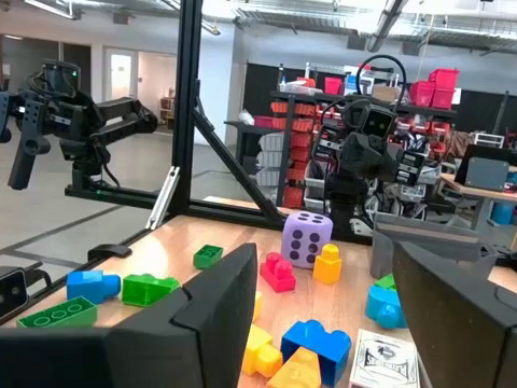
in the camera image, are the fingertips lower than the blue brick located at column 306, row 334 no
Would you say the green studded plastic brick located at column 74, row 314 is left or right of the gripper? left
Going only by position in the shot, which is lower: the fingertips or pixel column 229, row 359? pixel column 229, row 359
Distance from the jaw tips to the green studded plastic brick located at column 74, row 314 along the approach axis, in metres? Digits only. 0.201
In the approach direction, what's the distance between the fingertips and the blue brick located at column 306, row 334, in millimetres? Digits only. 196
